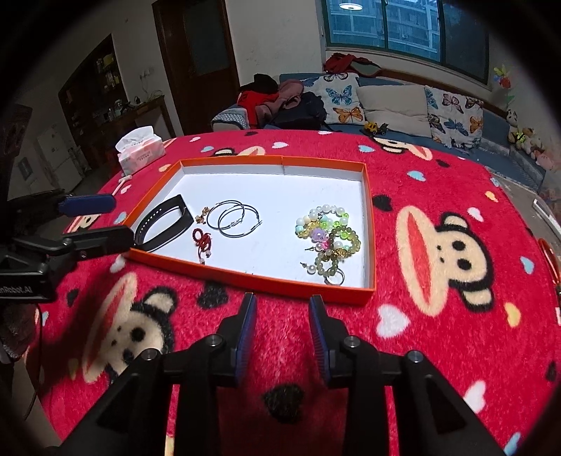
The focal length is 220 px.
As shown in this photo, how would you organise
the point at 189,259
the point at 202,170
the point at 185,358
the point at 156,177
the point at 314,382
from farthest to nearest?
1. the point at 156,177
2. the point at 202,170
3. the point at 189,259
4. the point at 314,382
5. the point at 185,358

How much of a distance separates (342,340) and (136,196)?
1.369ft

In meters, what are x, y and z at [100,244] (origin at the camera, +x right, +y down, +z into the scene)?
(-0.112, 0.001, 0.099)

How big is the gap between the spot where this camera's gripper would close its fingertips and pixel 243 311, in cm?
3.2

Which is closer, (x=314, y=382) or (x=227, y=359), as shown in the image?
(x=227, y=359)

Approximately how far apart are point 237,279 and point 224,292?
28mm

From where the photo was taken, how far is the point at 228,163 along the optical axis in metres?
0.314

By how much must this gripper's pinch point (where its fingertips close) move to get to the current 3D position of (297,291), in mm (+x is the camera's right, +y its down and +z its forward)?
(12, 4, 42)

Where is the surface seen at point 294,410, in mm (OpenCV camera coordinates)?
(10, 121, 119)

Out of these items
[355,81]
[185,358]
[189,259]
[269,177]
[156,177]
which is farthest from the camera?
[355,81]

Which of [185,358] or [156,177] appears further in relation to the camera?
[156,177]

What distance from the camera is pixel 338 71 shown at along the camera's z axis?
51.79 inches

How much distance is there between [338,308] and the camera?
6.84 inches

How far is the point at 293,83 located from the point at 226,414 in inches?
69.84

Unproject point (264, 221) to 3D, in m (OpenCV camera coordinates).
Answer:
(-0.019, -0.024, 0.247)

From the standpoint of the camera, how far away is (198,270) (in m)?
0.186

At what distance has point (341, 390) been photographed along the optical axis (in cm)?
12.6

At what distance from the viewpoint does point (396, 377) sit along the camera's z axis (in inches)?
2.47

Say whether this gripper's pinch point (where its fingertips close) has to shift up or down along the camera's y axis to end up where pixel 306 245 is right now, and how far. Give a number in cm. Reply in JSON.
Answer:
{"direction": "up", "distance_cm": 3.3}

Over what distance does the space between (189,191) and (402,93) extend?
5.711ft

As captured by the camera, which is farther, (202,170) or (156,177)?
(156,177)

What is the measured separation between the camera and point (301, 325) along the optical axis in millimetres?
168

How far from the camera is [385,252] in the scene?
0.205 metres

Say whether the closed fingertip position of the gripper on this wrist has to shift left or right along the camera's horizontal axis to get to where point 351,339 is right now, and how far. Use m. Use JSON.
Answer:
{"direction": "right", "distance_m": 0.028}

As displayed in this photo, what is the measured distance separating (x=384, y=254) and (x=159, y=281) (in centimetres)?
24.0

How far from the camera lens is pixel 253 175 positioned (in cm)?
31.2

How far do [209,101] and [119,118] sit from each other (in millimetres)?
1055
